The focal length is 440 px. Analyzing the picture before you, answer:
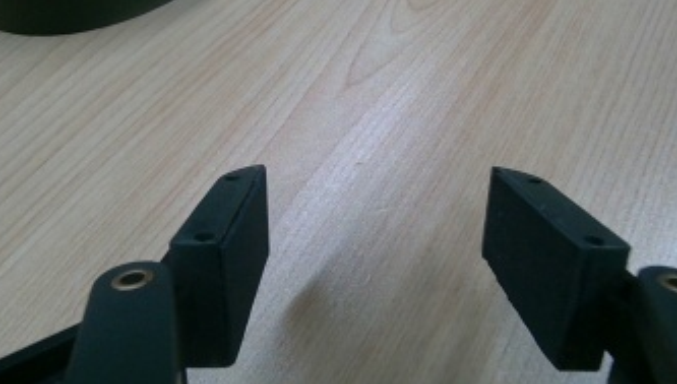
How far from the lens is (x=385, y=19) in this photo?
0.558ft

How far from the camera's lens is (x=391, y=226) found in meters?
0.13

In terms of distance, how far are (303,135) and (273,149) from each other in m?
0.01

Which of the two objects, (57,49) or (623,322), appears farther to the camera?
(57,49)

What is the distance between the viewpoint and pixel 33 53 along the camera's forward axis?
0.18 m

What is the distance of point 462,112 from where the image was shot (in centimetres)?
14.4

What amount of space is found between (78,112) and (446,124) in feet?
0.43

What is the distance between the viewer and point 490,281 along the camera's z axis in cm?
11.6

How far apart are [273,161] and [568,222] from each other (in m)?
0.09

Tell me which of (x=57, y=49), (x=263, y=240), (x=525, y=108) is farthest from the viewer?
(x=57, y=49)

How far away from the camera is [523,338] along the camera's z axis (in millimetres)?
108

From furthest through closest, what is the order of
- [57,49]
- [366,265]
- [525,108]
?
[57,49]
[525,108]
[366,265]

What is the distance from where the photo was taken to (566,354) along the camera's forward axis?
0.07m

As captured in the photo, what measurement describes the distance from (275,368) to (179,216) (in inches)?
2.15

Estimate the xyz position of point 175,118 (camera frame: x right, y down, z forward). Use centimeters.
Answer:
(-5.8, -2.6, 15.5)

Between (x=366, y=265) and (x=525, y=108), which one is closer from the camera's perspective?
(x=366, y=265)

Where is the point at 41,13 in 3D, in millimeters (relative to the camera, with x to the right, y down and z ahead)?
(-122, -73, 176)

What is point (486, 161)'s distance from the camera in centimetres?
13.3

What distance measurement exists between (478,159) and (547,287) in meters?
0.07

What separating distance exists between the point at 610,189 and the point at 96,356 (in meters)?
0.13

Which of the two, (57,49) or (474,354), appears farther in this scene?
(57,49)

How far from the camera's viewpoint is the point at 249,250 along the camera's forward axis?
8.3 cm

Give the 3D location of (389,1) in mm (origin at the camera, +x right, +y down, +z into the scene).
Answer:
(21, -77, 175)
